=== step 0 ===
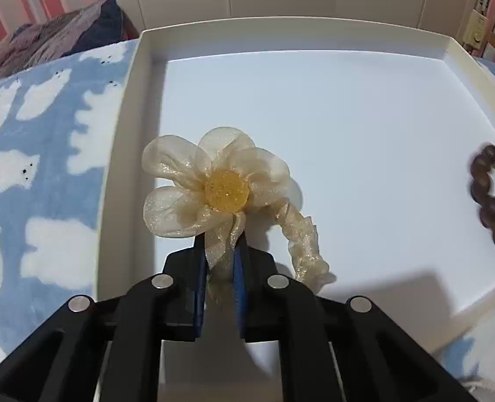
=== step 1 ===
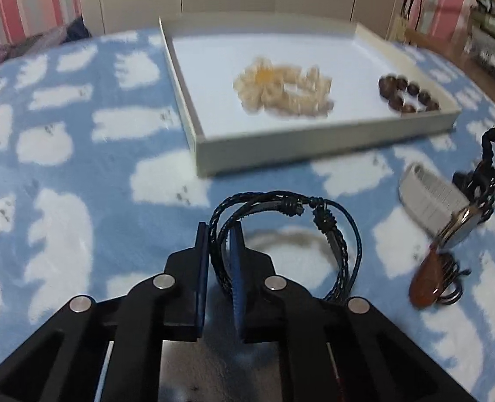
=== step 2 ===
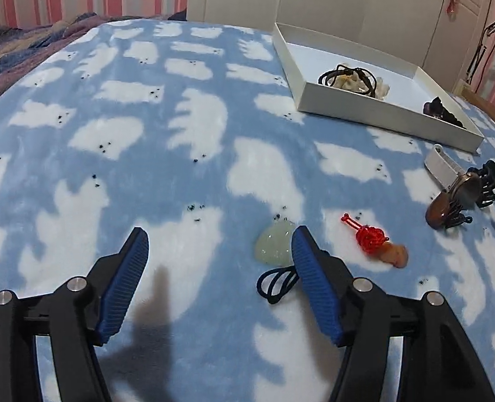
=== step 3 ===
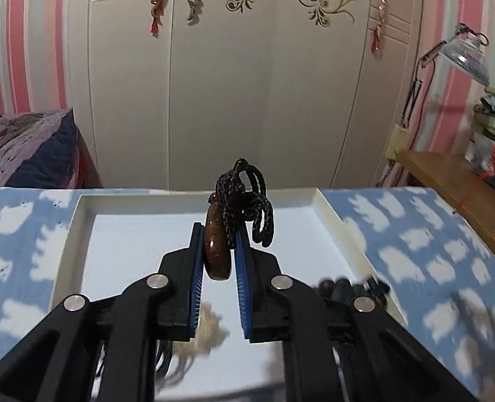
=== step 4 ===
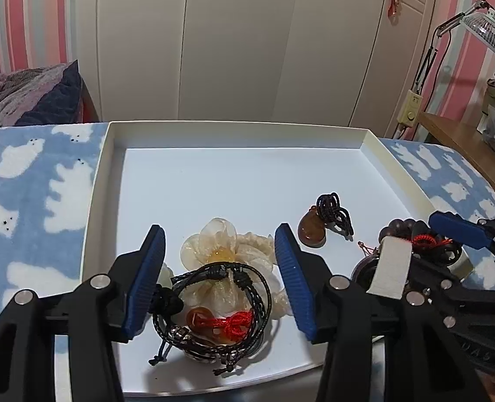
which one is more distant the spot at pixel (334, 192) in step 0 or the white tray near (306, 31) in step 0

The white tray near (306, 31) in step 0

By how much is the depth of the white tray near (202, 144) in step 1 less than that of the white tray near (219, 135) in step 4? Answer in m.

0.132m

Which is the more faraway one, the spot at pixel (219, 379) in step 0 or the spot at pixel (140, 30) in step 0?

The spot at pixel (140, 30) in step 0

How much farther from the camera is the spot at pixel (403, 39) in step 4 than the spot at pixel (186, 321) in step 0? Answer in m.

0.882m

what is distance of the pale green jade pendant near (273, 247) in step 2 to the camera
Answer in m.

0.157m

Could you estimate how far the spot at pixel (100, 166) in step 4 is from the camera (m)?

0.194m

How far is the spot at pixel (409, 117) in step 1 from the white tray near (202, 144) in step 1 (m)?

0.186m

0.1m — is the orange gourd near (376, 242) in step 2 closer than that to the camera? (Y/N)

N

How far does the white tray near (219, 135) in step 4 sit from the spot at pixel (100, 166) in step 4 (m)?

0.135m

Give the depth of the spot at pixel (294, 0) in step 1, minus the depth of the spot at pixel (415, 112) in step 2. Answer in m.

0.647m

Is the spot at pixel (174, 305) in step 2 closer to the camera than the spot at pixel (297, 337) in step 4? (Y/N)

Y

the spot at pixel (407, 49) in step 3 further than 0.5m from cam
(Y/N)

Y

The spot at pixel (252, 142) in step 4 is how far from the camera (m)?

0.304m

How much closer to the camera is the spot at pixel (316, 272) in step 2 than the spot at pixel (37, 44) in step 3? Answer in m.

0.933m

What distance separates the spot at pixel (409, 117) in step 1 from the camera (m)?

0.204m

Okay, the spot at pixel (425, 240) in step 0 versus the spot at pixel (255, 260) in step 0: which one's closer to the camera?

The spot at pixel (255, 260) in step 0

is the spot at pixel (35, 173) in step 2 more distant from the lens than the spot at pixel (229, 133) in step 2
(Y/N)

N

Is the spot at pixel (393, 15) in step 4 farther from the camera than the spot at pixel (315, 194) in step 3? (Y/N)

Y

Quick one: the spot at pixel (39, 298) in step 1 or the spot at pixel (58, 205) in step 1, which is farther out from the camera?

The spot at pixel (58, 205) in step 1

